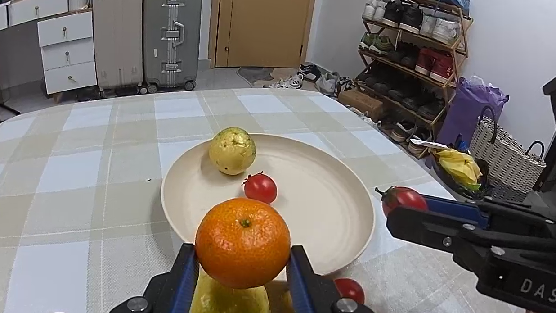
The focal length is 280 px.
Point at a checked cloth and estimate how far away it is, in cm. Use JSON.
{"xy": [69, 186], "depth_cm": 26.0}
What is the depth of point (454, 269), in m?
0.214
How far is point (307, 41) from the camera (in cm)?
236.2
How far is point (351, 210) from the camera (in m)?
0.263
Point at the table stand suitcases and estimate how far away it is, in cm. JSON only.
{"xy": [146, 33], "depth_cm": 140.6}
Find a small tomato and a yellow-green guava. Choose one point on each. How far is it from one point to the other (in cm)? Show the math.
Small tomato: pixel (261, 188), depth ≈ 25.3 cm
Yellow-green guava: pixel (232, 151), depth ≈ 27.0 cm
Difference across the image ≈ 4.5 cm
Depth difference = 27.0 - 25.3 = 1.7 cm
Straight-line distance = sqrt(difference across the image^2 + depth difference^2) = sqrt(4.5^2 + 1.7^2) = 4.8 cm
